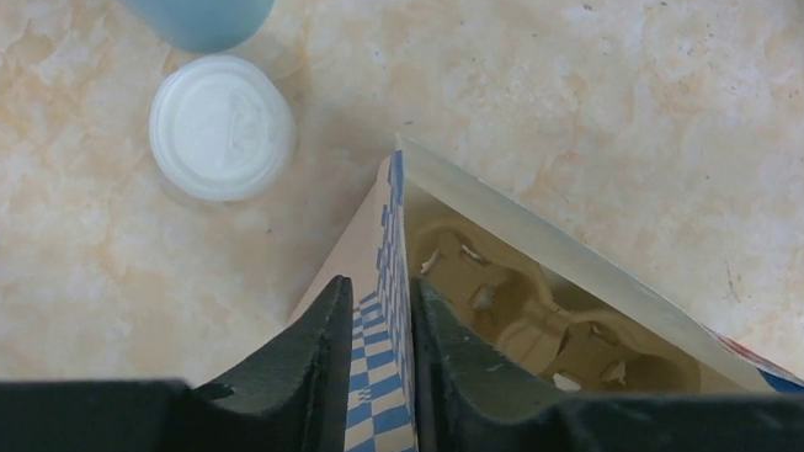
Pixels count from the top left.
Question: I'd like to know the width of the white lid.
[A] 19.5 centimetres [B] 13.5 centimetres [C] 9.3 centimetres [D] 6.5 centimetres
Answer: [C]

